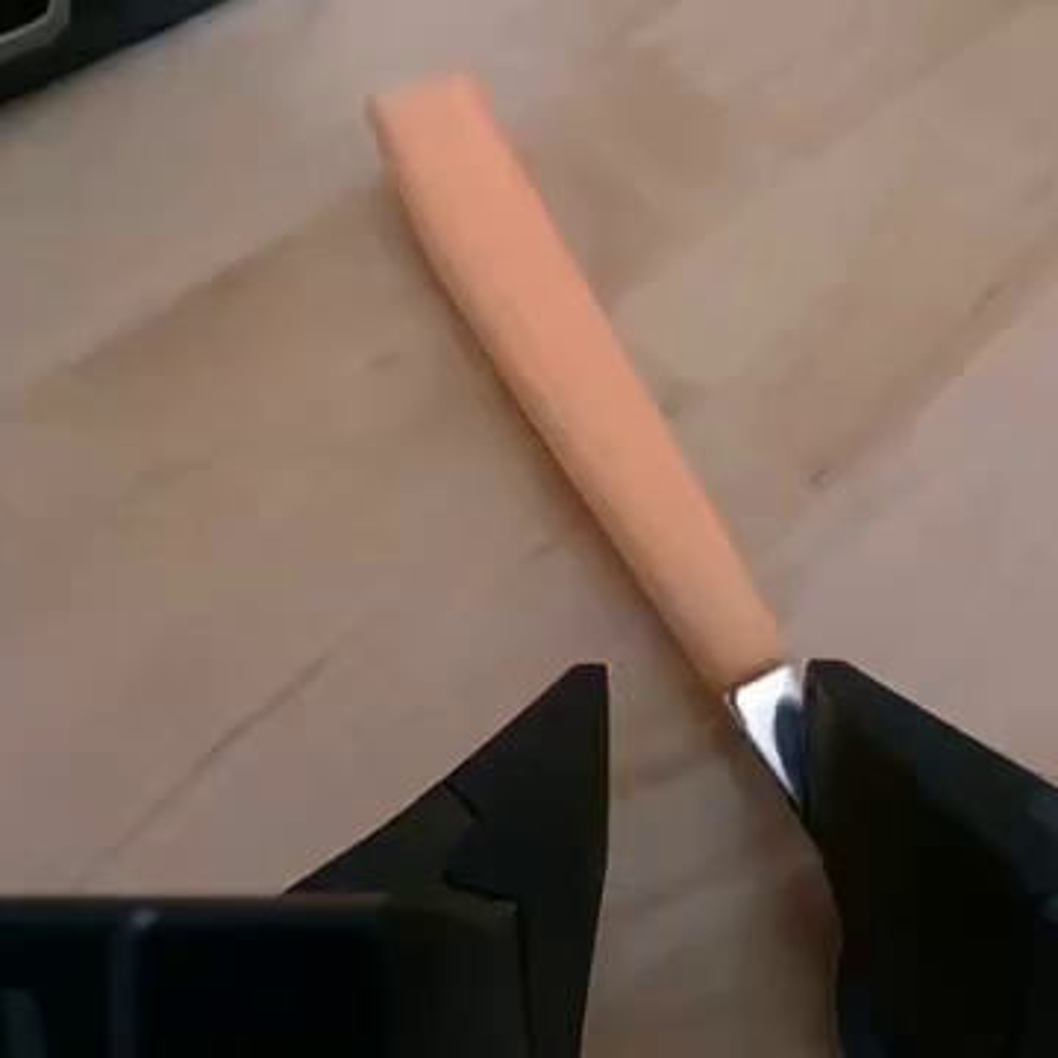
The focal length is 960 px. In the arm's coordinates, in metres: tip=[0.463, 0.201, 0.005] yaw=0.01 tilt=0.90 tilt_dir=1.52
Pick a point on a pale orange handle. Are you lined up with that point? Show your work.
Pale orange handle: at (480, 221)
Spot straight below the gripper: (713, 708)
Error right in the image ≈ -0.033 m
Error up in the image ≈ 0.071 m
Image right, in the arm's axes = (cos(yaw), sin(yaw)) = (cos(0.01), sin(0.01)) = (1.000, 0.010)
Image up, in the arm's axes = (-sin(yaw), cos(yaw)) = (-0.010, 1.000)
Move = error right · image right + error up · image up = -0.033 · (1.000, 0.010) + 0.071 · (-0.010, 1.000) = (-0.034, 0.071) m
Target = tip + move = (0.463, 0.201) + (-0.034, 0.071) = (0.429, 0.272) m
Distance to move = √((-0.034)² + 0.071²) = 0.079 m
Lined up (within 0.02 m)? 0.079 ≥ 0.02, so no
